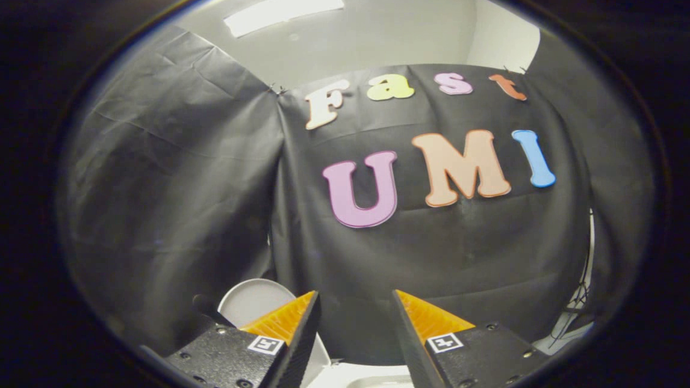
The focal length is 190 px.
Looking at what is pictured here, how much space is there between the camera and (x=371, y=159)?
0.766 m

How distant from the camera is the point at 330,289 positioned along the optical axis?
0.633 meters

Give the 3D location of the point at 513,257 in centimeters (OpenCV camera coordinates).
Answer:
(57.9, 24.6, 44.0)

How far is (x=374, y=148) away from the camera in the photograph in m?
0.781

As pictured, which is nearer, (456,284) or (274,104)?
(456,284)

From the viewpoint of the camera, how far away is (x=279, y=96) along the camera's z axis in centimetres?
127.1

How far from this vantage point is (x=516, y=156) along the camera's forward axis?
54.7 cm

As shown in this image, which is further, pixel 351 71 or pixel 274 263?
pixel 351 71

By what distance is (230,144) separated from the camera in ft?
2.240

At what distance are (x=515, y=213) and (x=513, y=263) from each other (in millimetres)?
207

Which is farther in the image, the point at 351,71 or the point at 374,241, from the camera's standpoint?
the point at 351,71

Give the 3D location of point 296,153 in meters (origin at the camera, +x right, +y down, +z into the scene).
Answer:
(-0.244, -0.236, 0.934)

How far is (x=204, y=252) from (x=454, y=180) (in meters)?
0.848

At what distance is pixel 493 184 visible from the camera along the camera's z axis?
1.827ft

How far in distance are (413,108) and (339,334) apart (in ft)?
3.827

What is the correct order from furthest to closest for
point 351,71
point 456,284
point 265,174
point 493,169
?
1. point 351,71
2. point 265,174
3. point 493,169
4. point 456,284

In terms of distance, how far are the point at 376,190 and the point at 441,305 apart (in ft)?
1.746

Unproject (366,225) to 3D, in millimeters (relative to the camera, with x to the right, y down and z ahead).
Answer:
(75, 128, 680)

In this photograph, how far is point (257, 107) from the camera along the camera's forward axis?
0.970 m

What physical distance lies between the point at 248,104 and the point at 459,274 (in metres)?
1.352

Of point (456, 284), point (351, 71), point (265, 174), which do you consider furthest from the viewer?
point (351, 71)

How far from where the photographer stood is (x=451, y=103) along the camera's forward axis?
735mm

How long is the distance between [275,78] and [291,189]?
1217 mm
